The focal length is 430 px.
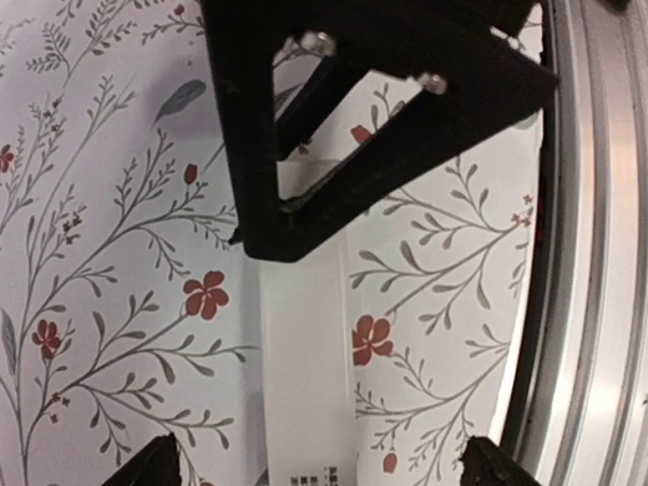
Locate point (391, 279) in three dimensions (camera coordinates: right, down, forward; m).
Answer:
(0.025, 0.014, 0.158)

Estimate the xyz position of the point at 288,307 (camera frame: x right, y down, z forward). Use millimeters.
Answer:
(-11, 20, 131)

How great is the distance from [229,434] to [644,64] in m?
0.283

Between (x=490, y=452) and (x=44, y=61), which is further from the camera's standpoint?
(x=44, y=61)

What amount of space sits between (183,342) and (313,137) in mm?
94

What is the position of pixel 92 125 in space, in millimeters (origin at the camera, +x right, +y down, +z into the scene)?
(-102, -52, 164)

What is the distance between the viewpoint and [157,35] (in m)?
0.172

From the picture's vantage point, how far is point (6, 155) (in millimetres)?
160

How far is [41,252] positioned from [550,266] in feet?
0.710

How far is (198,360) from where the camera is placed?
0.150 m

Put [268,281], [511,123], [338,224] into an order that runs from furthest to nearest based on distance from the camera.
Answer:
[268,281] > [338,224] > [511,123]

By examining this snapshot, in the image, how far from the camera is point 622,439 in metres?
0.149

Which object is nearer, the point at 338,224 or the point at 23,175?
the point at 338,224

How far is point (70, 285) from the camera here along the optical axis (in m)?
0.152

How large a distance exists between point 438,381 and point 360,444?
3.7 centimetres

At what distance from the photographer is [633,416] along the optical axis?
15.0 cm

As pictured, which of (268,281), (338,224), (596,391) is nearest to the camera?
(338,224)

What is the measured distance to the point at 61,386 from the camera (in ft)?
0.476

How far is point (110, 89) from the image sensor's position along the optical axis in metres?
0.167

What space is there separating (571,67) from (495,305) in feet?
0.427

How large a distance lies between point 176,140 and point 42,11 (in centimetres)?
12.6

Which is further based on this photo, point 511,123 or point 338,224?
point 338,224

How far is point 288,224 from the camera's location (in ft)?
0.335
